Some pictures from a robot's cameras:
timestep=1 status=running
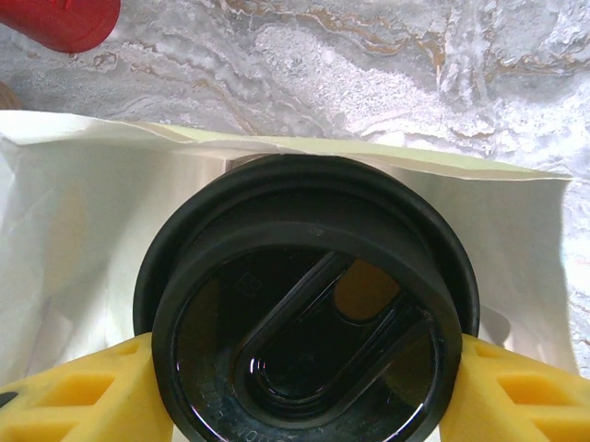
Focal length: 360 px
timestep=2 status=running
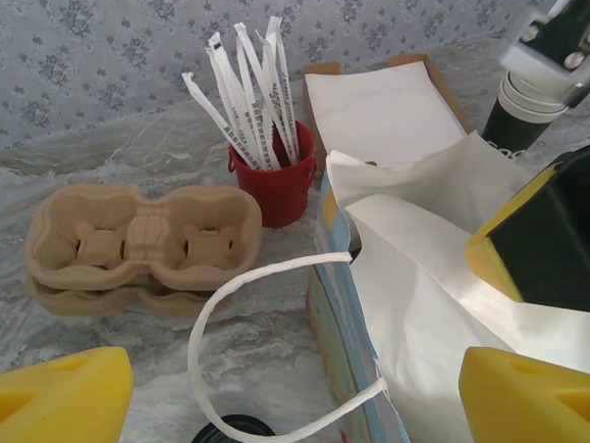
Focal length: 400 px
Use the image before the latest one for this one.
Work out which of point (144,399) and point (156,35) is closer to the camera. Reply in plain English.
Between point (156,35) and point (144,399), the nearer to the camera turns out to be point (144,399).
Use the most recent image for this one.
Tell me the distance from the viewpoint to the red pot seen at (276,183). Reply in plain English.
Measured from the camera, the red pot seen at (276,183) is 46.1 centimeters away.
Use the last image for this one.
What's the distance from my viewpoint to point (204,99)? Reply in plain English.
The distance from the camera to point (204,99) is 43.0 centimeters.
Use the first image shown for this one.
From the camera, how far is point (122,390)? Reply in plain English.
The z-distance from the camera to point (122,390) is 6.6 centimeters.
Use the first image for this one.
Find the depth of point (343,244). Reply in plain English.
Point (343,244) has a depth from the camera of 7.0 centimeters.
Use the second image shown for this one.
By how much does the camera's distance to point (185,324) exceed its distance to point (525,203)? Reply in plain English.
Relative to the camera, point (185,324) is deeper than point (525,203) by 29.7 centimeters.
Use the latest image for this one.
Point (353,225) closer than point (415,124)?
yes
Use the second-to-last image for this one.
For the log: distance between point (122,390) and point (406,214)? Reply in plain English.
Straight-line distance, point (122,390) to point (406,214): 7.0 centimeters.
